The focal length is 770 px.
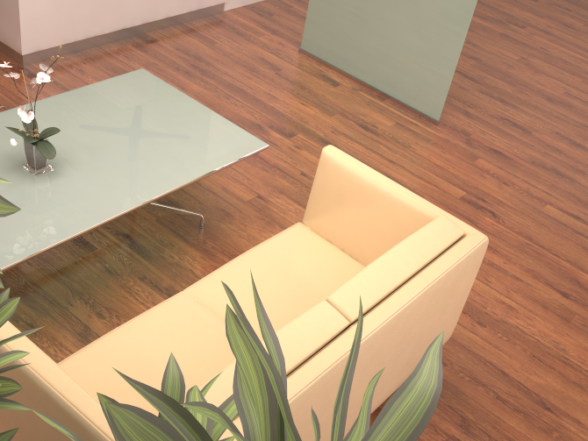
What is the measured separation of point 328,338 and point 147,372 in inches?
28.0

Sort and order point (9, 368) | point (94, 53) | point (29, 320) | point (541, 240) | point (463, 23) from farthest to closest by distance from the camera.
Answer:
point (94, 53)
point (463, 23)
point (541, 240)
point (29, 320)
point (9, 368)

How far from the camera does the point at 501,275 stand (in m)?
4.30

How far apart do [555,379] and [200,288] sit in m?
1.81

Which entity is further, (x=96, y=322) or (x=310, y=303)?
(x=96, y=322)

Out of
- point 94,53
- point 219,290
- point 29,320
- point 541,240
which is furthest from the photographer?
point 94,53

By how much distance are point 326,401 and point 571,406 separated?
62.7 inches

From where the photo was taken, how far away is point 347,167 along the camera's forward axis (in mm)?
3451

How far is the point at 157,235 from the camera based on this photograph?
4.09 metres

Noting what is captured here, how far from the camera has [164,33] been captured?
6.01 meters

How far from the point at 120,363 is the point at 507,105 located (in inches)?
166

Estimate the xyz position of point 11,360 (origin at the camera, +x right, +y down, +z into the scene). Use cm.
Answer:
(-65, 33, 181)

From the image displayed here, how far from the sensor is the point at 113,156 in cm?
360

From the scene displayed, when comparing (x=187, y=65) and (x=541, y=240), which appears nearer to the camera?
(x=541, y=240)

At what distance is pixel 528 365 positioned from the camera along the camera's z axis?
376cm

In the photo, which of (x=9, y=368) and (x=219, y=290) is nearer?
(x=9, y=368)

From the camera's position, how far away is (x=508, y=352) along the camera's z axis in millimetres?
3810

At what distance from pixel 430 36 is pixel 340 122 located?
854 mm

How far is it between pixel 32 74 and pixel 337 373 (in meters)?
3.56

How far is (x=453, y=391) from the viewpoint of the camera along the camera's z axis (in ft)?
11.6

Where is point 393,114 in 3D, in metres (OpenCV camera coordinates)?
(0.72, -0.76, 5.61)

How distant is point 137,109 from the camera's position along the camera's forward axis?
3.97 m

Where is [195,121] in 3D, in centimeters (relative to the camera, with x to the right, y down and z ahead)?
(-50, -50, 397)
